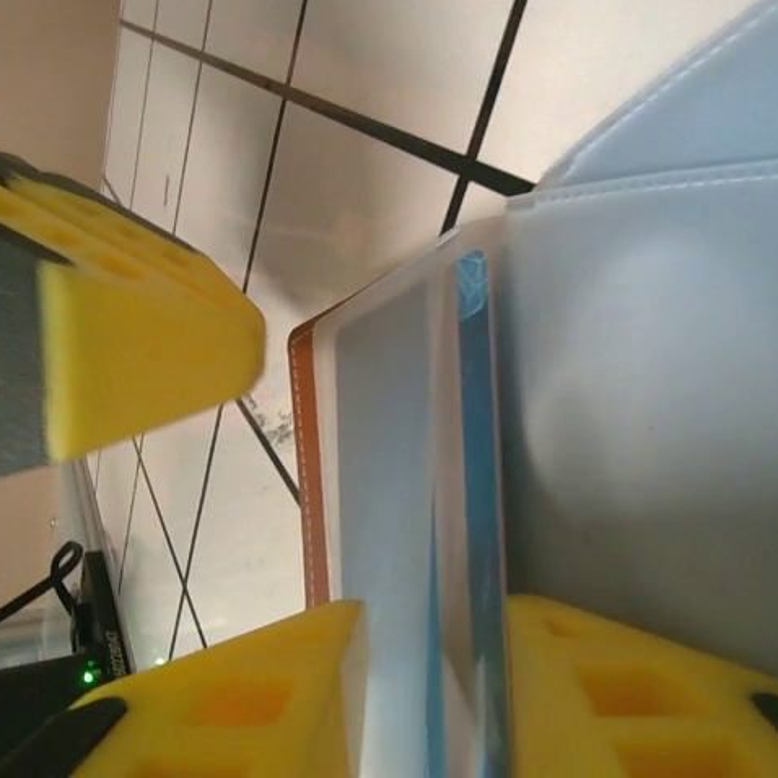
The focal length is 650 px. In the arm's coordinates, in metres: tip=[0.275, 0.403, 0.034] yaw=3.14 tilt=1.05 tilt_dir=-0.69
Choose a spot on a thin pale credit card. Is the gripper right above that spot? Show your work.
Thin pale credit card: pixel (456, 487)
Going straight down, the gripper lands at: (458, 627)
Gap right in the picture ≈ -0.003 m
Gap up in the picture ≈ 0.020 m
Picture right, in the arm's axes = (cos(yaw), sin(yaw)) = (cos(3.14), sin(3.14)) = (-1.000, 0.002)
Picture up, in the arm's axes = (-sin(yaw), cos(yaw)) = (-0.002, -1.000)
Move = gap right × picture right + gap up × picture up = -0.003 × (-1.000, 0.002) + 0.020 × (-0.002, -1.000) = (0.003, -0.020) m
Target = tip + move = (0.275, 0.403) + (0.003, -0.020) = (0.278, 0.383) m
Distance to move = √(0.003² + (-0.020)²) = 0.02022 m
Lined up (within 0.02 m)? 0.02022 ≥ 0.02, so no
